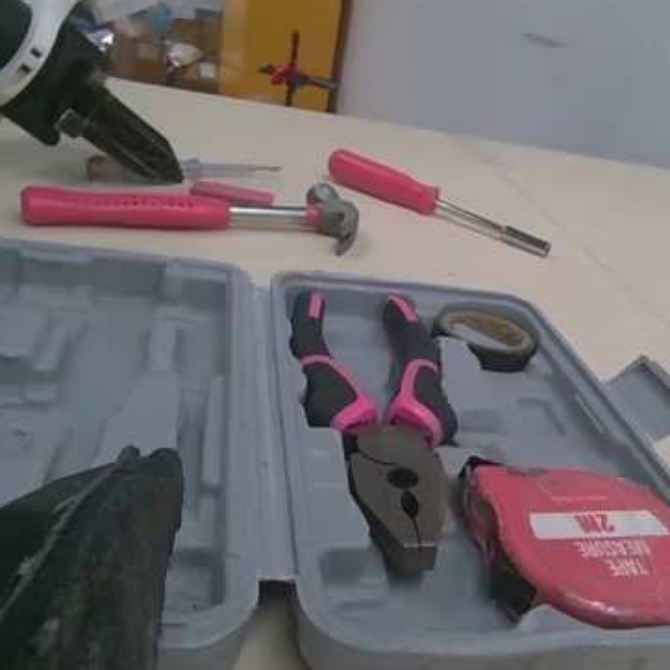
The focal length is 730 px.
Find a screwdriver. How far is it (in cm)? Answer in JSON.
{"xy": [354, 171], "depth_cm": 54.1}
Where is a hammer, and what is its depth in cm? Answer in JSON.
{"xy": [328, 213], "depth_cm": 43.6}
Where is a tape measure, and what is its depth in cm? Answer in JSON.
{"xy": [496, 341], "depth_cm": 32.6}
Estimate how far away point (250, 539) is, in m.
0.173
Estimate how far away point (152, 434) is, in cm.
21.0
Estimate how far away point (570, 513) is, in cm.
20.1
